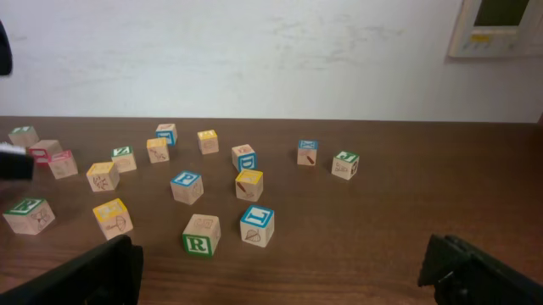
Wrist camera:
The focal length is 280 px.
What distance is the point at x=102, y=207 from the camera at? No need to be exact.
About 13 in.
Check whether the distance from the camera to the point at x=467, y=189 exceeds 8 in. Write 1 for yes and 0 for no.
1
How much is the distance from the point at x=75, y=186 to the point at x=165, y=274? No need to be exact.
About 9 in.
